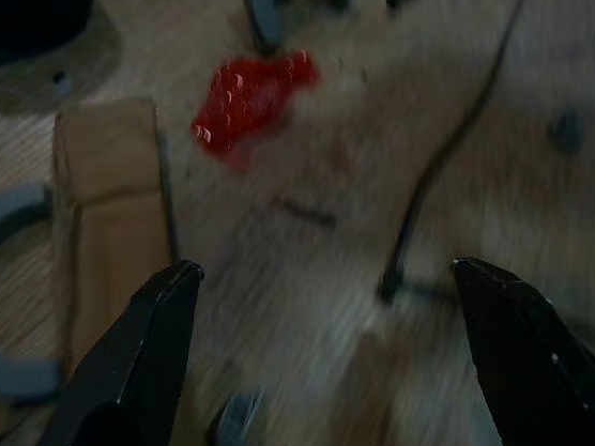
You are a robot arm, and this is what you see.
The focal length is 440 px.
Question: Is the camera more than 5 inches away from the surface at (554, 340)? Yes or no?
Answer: no

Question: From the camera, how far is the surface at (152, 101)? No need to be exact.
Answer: approximately 17 centimeters

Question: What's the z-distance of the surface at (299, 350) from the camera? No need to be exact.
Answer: approximately 14 centimeters

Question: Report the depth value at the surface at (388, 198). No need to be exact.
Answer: approximately 17 centimeters

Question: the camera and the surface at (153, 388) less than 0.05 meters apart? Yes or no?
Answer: no

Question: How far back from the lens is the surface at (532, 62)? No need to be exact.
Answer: approximately 22 centimeters

